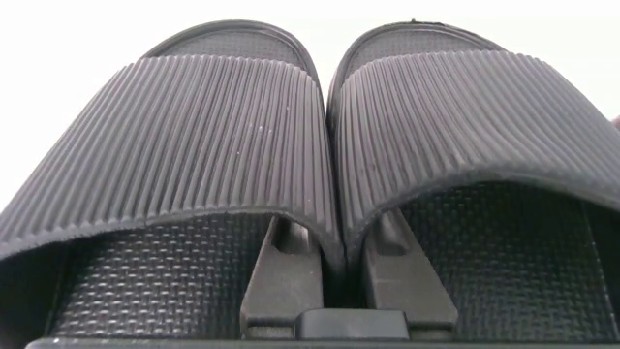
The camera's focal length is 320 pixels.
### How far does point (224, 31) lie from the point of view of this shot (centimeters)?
14.5 cm

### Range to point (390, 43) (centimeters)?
14.8 cm

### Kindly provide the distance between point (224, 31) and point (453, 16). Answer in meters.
0.276 m

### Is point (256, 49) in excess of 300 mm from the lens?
no

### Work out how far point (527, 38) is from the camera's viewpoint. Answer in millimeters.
338 mm

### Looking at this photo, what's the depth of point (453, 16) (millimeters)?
324 mm

